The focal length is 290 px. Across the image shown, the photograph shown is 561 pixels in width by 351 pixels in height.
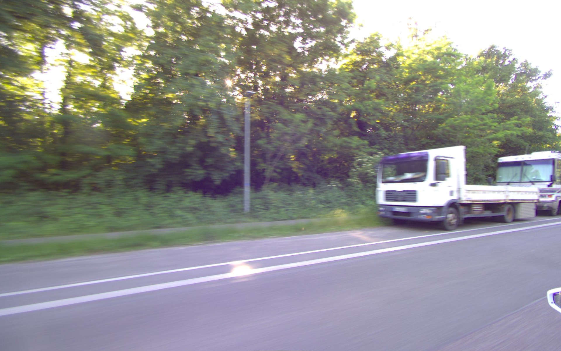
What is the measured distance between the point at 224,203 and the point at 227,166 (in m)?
1.68

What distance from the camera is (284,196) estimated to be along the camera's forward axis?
49.9ft

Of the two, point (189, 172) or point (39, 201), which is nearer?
point (39, 201)

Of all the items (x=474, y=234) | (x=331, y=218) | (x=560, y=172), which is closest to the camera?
(x=474, y=234)

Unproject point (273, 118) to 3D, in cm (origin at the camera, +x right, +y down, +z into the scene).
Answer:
(-57, -347, 1761)

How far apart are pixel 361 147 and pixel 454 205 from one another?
996 centimetres

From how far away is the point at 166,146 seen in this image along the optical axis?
1206cm

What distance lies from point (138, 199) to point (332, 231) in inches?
322

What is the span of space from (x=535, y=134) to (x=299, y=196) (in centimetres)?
3217

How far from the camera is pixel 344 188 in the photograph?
1755 cm

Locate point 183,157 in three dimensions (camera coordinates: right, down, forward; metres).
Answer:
(-5.04, -0.99, 14.67)

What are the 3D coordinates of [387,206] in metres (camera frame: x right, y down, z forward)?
(3.75, 0.99, 10.35)

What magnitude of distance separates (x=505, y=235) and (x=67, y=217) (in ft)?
43.7

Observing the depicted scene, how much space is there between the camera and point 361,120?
2278cm

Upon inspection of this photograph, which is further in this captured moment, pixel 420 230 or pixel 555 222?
pixel 555 222

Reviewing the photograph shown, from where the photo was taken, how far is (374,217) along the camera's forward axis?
11142 mm

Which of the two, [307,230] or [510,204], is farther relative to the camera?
[510,204]

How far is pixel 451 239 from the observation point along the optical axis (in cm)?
768

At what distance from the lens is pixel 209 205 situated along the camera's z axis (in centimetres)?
1238

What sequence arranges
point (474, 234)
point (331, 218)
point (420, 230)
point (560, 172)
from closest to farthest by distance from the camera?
point (474, 234) → point (420, 230) → point (331, 218) → point (560, 172)

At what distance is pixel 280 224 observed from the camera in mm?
9454

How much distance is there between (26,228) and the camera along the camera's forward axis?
876 centimetres

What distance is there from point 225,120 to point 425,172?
7.95m
